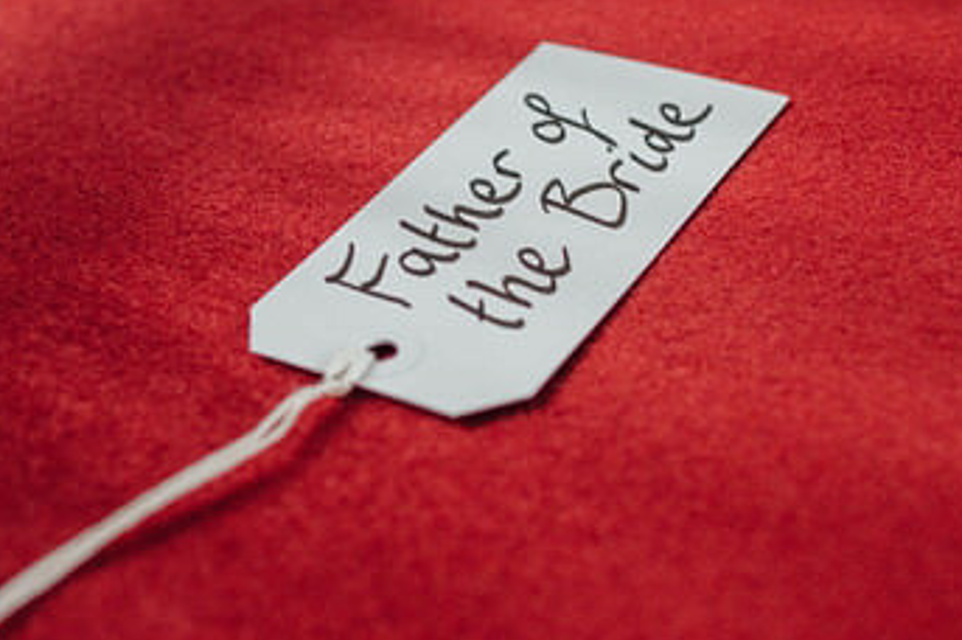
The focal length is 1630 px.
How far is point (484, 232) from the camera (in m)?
0.354
